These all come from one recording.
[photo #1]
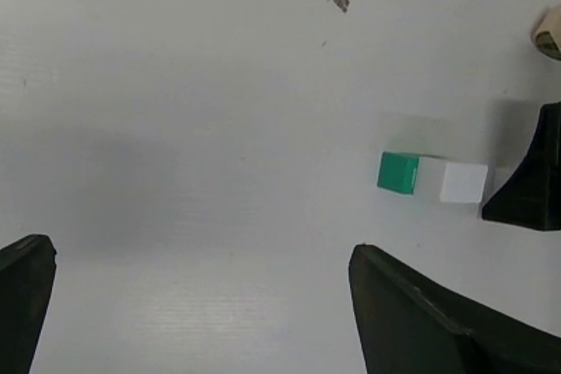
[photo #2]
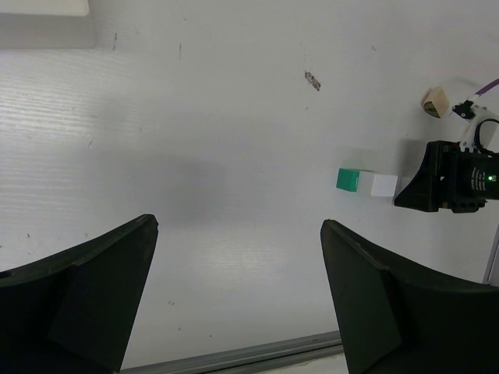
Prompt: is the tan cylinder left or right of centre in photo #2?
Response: Right

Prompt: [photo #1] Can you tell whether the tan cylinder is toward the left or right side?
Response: Right

